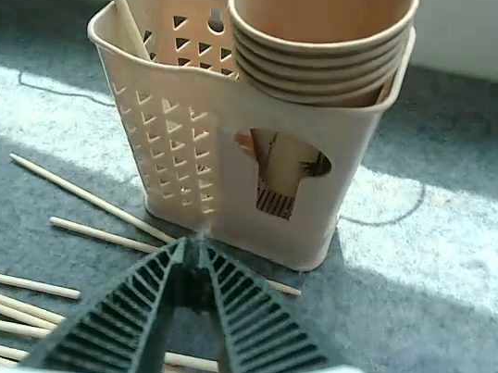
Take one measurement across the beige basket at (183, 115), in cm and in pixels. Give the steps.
True size ≈ 13.2 cm
Edges: (108, 78), (363, 152)
Apparent size = √((363 − 108)² + (152 − 78)²) = 266 px
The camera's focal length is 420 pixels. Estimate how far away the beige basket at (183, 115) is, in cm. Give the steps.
Depth = focal length × true size / apparent size = 420 × 13.2 / 266 = 20.8 cm
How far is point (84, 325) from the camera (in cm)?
9.0
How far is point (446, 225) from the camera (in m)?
0.311
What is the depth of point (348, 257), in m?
0.297
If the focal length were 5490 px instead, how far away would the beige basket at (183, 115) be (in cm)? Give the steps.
Depth = focal length × true size / apparent size = 5490 × 13.2 / 266 = 272.4 cm
